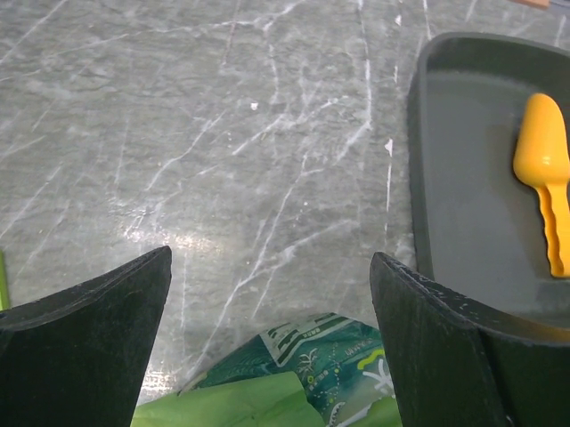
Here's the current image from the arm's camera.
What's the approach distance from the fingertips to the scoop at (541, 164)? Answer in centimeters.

Approx. 23.6 cm.

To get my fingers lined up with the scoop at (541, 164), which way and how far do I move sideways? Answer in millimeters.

313 mm to the right.

